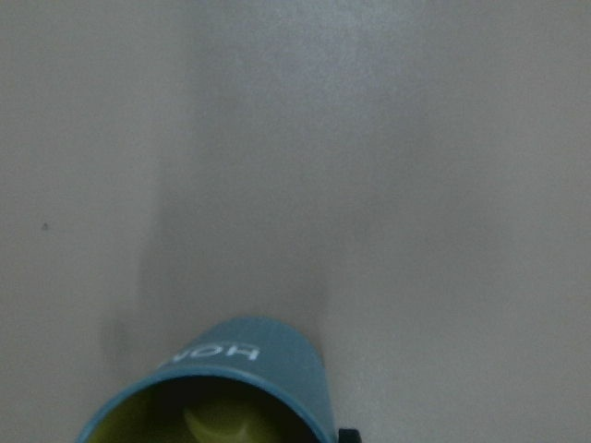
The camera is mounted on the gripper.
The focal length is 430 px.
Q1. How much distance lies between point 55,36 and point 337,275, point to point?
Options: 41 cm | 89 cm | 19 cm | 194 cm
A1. 19 cm

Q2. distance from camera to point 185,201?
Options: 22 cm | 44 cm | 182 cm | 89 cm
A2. 22 cm

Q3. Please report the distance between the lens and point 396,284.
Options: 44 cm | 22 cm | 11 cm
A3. 22 cm

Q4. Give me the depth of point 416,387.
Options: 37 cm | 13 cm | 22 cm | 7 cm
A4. 22 cm

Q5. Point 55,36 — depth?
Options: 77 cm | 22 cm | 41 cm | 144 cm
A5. 22 cm

